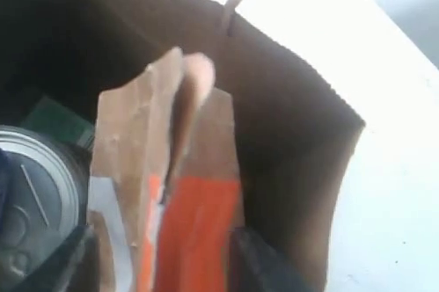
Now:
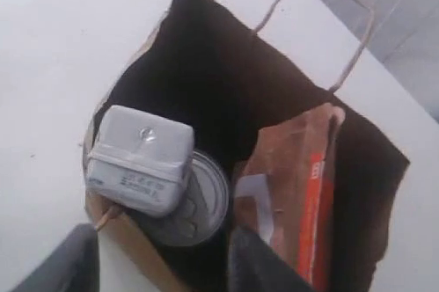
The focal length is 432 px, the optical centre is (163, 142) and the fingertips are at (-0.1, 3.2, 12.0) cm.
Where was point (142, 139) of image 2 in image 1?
out of view
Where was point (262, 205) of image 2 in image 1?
[114, 231]
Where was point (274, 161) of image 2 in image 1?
[122, 158]
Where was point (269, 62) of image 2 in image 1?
out of view
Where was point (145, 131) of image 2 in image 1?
out of view
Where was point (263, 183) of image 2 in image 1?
[112, 194]
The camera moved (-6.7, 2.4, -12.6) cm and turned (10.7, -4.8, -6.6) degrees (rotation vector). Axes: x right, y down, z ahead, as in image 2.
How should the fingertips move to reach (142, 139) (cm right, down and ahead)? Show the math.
Same point in image 1: out of view, so can't triangulate
Estimated depth ~ 22.1 cm
Right of the camera = (x - centre x) * depth / focal length = (142 - 163) * 22.1 / 432 = -1.1 cm
Down from the camera = (y - centre y) * depth / focal length = (139 - 142) * 22.1 / 432 = -0.2 cm
From the fingertips = (right, down, depth) - fingertips = (-1.1, -0.2, 22.1) - (-0.1, 3.2, 12.0) = (-1.0, -3.4, 10.1) cm
If I closed now, would that point be between the fingertips? no
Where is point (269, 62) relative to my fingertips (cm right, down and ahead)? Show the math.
Same point in image 1: out of view, so can't triangulate
Estimated depth ~ 32.5 cm
Right of the camera = (x - centre x) * depth / focal length = (269 - 163) * 32.5 / 432 = 8.0 cm
Down from the camera = (y - centre y) * depth / focal length = (62 - 142) * 32.5 / 432 = -6.0 cm
From the fingertips = (right, down, depth) - fingertips = (8.0, -6.0, 32.5) - (-0.1, 3.2, 12.0) = (8.1, -9.2, 20.5) cm
If I closed now, would that point be between the fingertips? no
